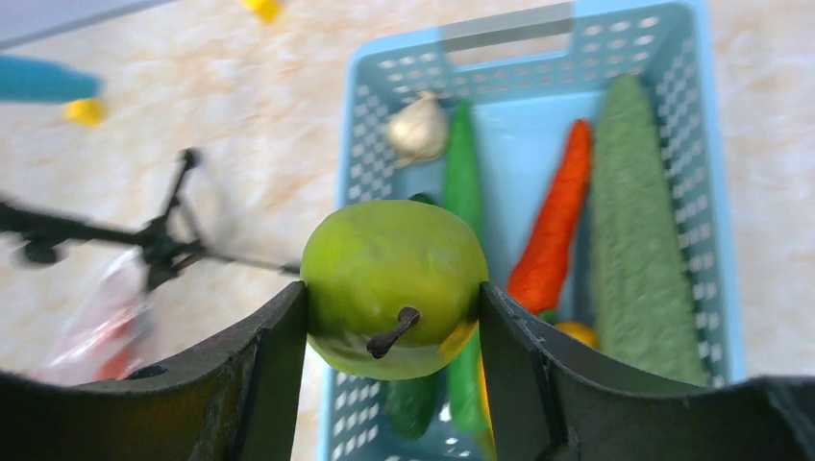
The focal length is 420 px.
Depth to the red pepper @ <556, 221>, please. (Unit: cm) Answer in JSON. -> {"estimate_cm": 27.1}
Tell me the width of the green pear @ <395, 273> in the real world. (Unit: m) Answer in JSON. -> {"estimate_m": 0.056}
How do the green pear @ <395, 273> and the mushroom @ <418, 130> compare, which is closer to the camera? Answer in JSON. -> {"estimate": "green pear"}
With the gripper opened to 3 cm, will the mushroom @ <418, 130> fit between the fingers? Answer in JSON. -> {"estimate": false}
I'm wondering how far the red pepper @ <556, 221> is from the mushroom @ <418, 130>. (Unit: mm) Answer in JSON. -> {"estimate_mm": 116}
